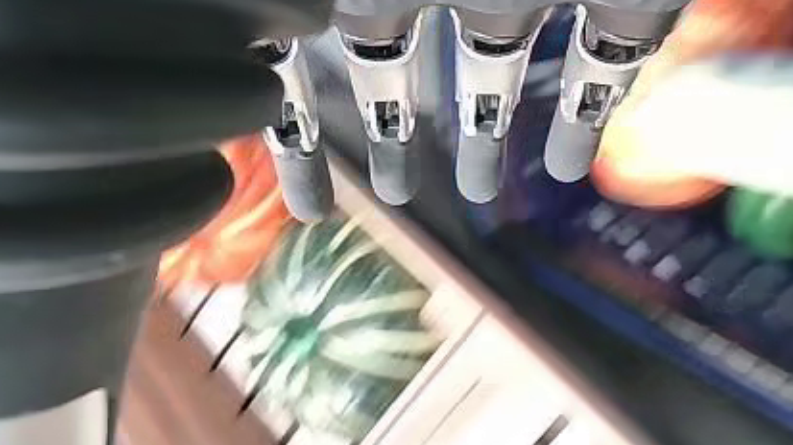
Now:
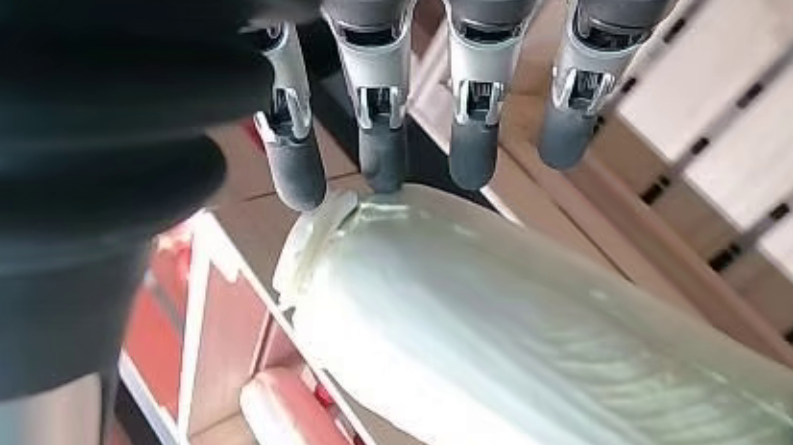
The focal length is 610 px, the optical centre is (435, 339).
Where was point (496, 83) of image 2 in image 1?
moved
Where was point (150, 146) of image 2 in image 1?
on the gripper
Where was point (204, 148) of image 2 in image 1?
on the gripper
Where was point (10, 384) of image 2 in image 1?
on the gripper
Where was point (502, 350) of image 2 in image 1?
out of view
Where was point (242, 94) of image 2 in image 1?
on the gripper
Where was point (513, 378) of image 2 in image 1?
out of view
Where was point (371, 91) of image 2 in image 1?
moved
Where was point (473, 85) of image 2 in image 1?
moved
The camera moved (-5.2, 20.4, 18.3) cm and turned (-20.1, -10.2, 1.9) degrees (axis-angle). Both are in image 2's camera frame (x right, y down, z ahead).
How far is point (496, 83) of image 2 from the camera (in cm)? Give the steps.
Match in image 1: it moved, so can't triangulate
Estimated depth ≈ 16.0 cm
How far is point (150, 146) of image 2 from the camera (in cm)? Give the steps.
Match in image 1: it moves with the camera, so can't triangulate
Estimated depth ≈ 6.4 cm
